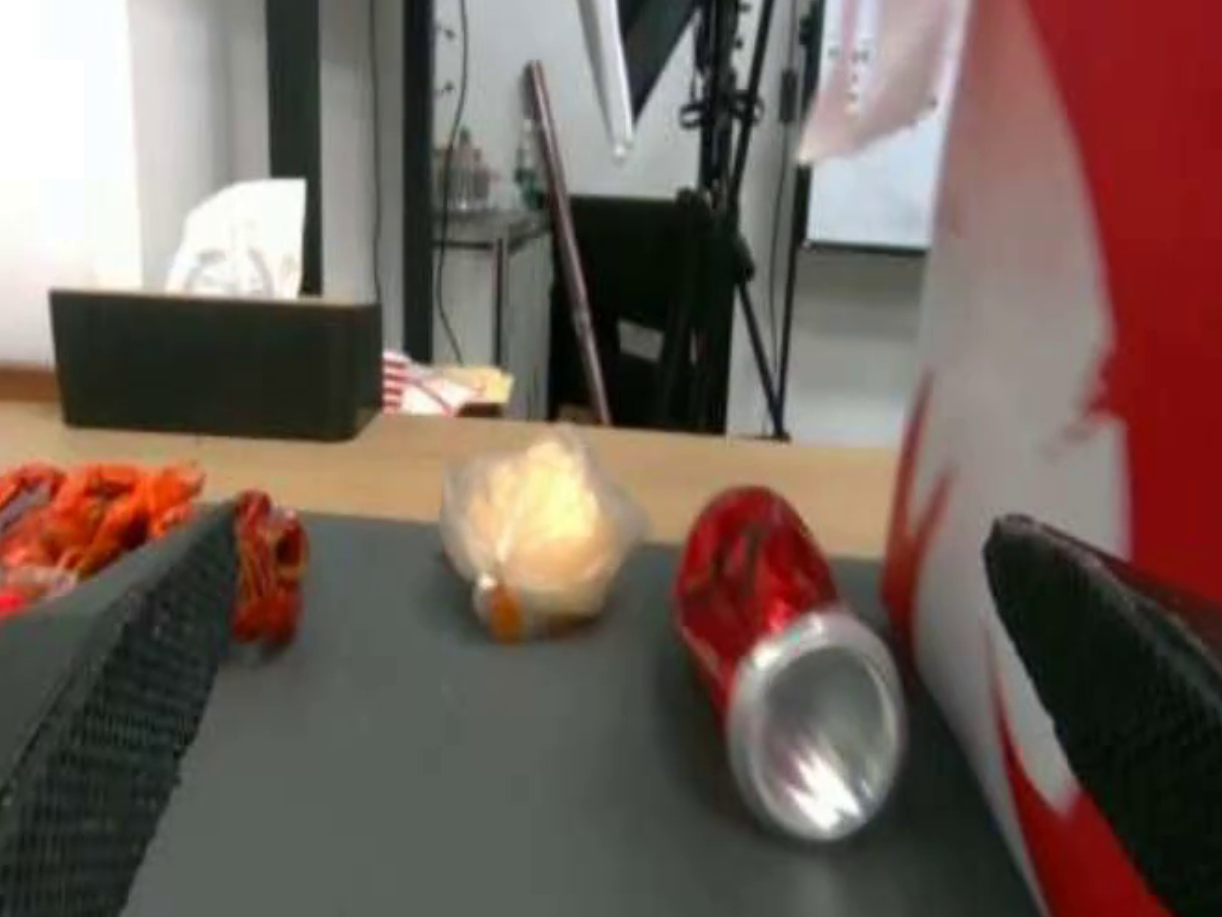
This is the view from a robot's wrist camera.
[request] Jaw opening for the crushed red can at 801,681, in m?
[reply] 0.054 m.
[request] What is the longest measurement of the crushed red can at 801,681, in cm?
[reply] 13.6 cm.
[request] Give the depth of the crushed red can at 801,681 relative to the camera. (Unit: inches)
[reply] 11.3 in.
